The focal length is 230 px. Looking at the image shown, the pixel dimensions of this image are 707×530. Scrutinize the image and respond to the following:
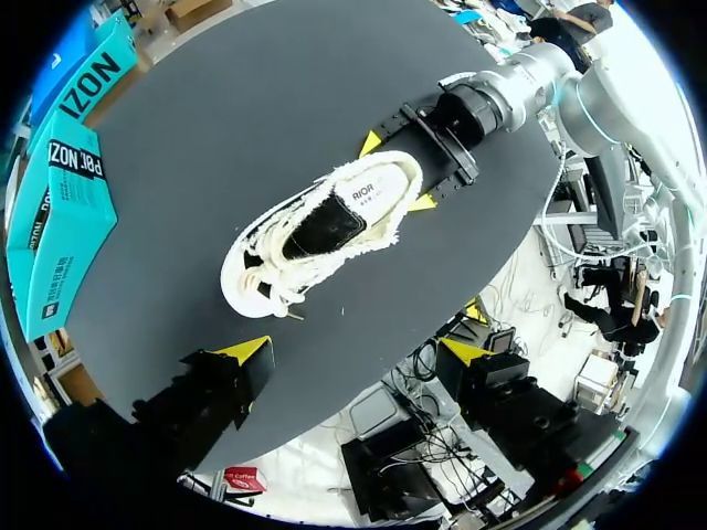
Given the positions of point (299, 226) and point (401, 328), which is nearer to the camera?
point (299, 226)

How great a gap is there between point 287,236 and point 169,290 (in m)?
0.207

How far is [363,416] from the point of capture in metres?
0.916

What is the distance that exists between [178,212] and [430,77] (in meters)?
0.443

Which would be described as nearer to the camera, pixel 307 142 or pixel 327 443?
pixel 307 142

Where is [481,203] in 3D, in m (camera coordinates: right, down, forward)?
(0.199, -0.089, 0.327)

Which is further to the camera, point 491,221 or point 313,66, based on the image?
point 491,221

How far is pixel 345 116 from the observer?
274mm

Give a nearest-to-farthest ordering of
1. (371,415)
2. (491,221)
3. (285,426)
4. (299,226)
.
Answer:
1. (299,226)
2. (285,426)
3. (491,221)
4. (371,415)

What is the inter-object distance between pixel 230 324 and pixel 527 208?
533mm

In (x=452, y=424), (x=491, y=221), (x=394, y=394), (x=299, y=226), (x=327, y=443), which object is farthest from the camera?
(x=327, y=443)

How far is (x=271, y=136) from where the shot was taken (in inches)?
10.06

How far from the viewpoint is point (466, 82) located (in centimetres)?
23.1

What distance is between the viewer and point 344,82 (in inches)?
10.59

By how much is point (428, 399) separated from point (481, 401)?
1.178 m

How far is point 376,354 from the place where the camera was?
30.5cm

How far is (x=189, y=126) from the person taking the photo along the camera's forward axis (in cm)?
22.7

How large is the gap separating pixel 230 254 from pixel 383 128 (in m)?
0.233

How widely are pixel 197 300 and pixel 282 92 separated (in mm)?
304

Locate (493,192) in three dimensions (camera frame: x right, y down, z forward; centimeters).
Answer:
(23.0, -11.2, 33.2)

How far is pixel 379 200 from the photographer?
0.263 meters

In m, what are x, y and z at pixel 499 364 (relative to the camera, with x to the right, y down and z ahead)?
(0.052, 0.038, 0.067)

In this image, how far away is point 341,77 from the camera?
268 millimetres
